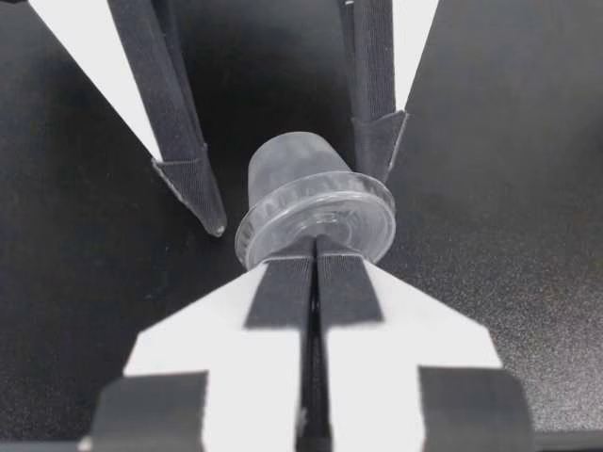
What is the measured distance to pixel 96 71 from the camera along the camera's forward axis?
0.383 ft

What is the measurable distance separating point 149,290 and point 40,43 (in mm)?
89

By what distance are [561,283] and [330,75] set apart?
103mm

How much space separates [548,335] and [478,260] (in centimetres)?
3.2

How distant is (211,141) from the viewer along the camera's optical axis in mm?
190

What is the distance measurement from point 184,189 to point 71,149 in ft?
0.188

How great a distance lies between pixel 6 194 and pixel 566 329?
174 millimetres

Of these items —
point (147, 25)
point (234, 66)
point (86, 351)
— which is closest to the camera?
point (147, 25)

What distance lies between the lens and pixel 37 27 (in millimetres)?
194

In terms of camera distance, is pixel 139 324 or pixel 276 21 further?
pixel 276 21

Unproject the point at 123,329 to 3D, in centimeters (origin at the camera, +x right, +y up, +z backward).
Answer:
(-5.5, -3.0, -16.7)

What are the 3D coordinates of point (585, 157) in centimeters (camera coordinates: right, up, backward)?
(9.4, 2.3, -21.2)

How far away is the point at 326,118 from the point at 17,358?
11.6cm

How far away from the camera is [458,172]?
0.201m

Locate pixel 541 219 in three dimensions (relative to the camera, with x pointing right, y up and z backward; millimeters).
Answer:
(74, 1, -201)

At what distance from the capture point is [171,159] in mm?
137

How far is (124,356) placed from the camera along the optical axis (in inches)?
6.48

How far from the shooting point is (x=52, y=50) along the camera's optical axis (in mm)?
192

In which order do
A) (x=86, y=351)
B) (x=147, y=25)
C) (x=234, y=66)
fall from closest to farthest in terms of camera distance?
(x=147, y=25)
(x=86, y=351)
(x=234, y=66)

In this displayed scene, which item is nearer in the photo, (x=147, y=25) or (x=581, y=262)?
(x=147, y=25)

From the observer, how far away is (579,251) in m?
0.199

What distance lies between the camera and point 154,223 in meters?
0.178

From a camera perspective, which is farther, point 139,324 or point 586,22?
point 586,22
